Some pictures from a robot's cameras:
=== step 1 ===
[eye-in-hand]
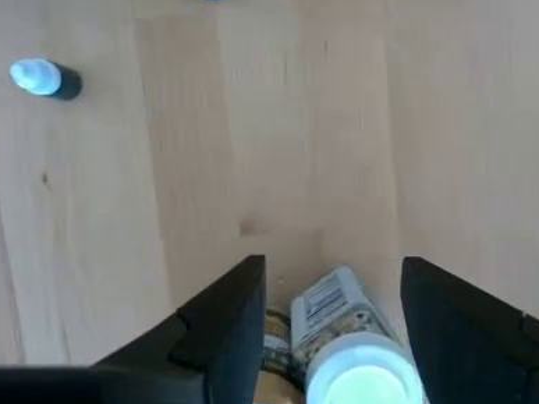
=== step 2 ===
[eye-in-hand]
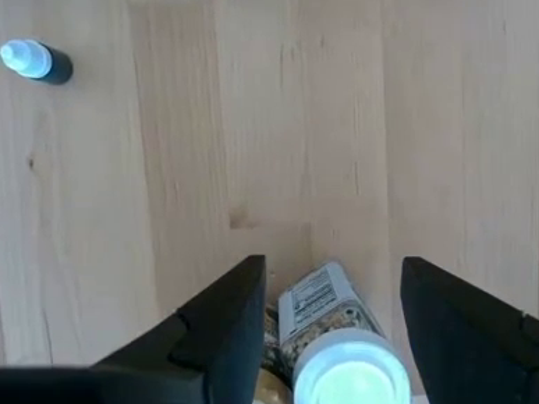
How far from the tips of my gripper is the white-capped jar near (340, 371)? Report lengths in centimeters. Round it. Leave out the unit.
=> 7
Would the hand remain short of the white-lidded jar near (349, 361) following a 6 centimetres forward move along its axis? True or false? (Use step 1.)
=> False
